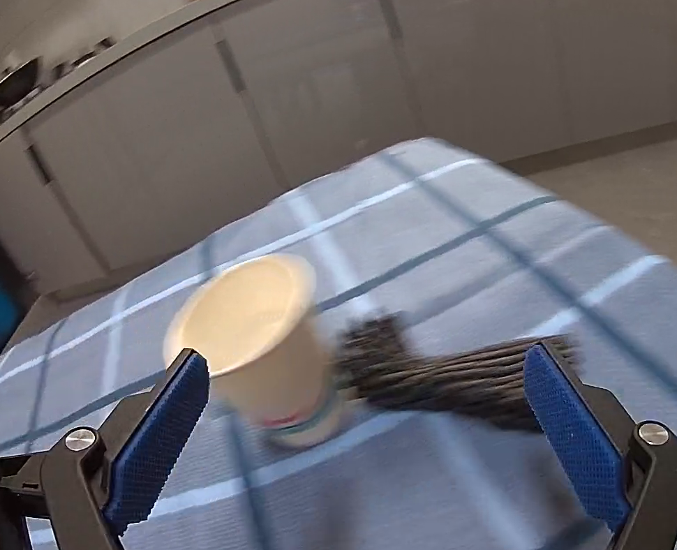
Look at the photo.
[request] Along the viewing direction, how far away is the surface at x=246, y=153? Answer in centimetres.
[reply] Roughly 118 cm from the viewpoint.
[request] What's the range from the camera to the surface at x=585, y=220? Answer in centimetres.
[reply] Roughly 27 cm from the viewpoint.
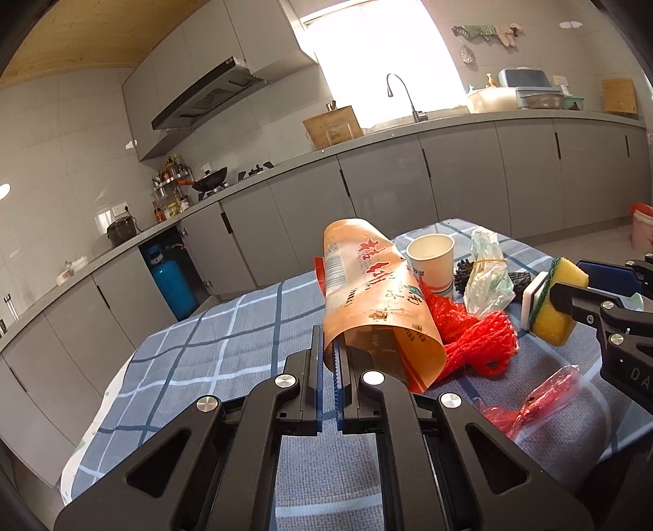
[request] Along the viewing direction, how far away is the surface at x=251, y=229? Answer in centimetres.
[reply] Roughly 154 cm from the viewpoint.
[request] What's the range from the camera to the surface at x=389, y=170? Answer in centimetres.
[reply] Roughly 116 cm from the viewpoint.
